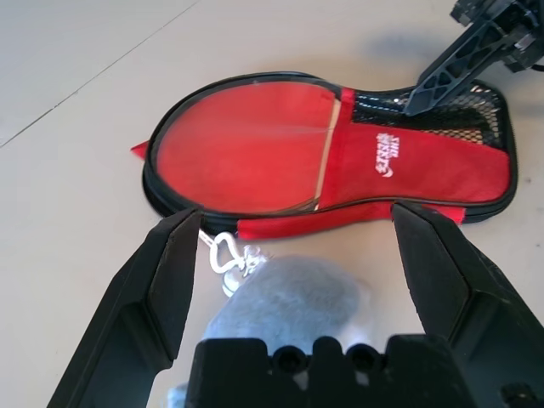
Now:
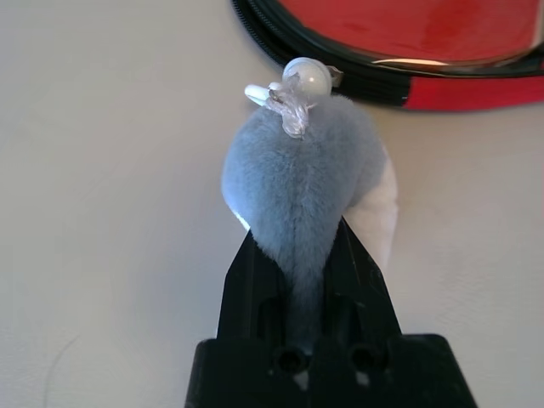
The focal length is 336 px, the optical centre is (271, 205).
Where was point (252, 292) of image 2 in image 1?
on the gripper
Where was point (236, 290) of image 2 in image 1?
on the gripper
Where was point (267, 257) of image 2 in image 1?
on the gripper
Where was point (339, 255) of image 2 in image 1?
on the gripper
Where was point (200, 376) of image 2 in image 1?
on the gripper
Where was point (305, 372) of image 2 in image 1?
on the gripper
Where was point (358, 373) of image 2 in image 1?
on the gripper
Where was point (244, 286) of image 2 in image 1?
on the gripper
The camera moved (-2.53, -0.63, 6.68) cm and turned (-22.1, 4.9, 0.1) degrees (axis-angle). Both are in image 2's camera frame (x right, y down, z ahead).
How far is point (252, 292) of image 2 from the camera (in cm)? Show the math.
Same point in image 1: it moves with the camera, so can't triangulate
Depth by eye ≈ 8.2 cm
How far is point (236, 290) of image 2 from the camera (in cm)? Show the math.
Same point in image 1: it moves with the camera, so can't triangulate
Depth by eye ≈ 8.4 cm
